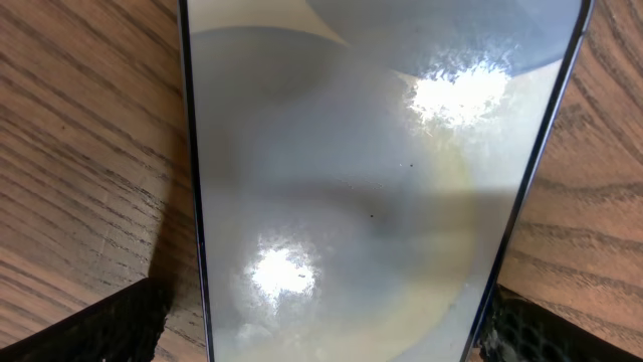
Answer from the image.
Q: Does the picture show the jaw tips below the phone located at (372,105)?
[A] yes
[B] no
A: [A]
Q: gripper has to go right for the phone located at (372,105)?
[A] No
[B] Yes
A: [B]
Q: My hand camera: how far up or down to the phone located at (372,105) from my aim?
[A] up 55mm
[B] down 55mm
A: [A]
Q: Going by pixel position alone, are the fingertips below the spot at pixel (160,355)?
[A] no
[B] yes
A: [A]
